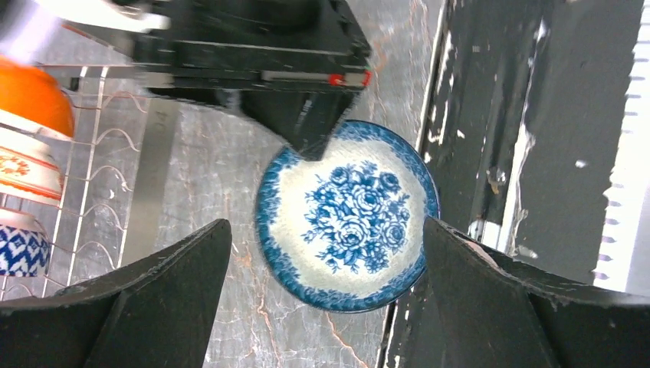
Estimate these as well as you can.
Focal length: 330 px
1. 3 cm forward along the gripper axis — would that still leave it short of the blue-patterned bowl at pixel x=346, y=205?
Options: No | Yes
Yes
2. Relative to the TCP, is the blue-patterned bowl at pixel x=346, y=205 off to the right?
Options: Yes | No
Yes
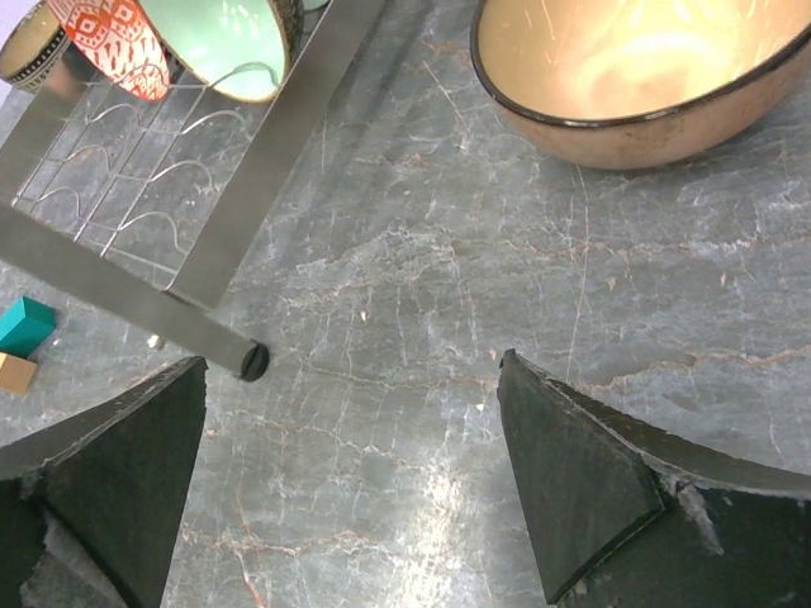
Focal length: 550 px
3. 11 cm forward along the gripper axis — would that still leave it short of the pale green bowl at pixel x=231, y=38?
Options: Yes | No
Yes
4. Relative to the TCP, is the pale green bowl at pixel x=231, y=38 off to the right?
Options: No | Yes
No
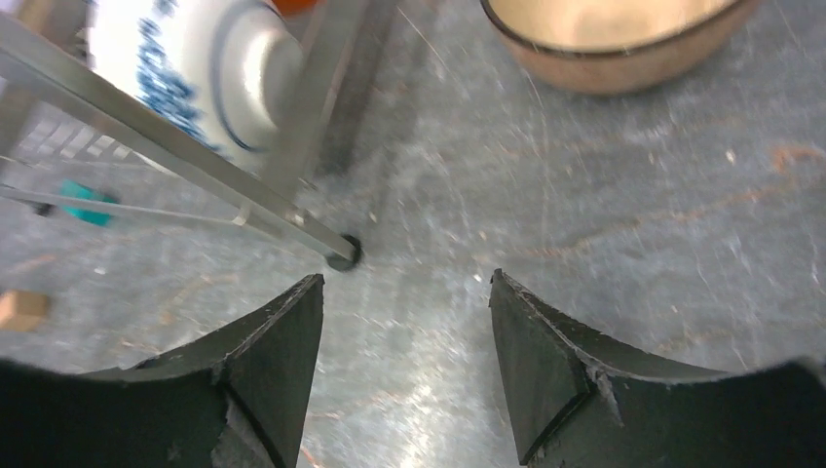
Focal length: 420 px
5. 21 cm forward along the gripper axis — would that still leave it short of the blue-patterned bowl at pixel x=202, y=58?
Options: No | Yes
No
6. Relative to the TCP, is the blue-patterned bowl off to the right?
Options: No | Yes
No
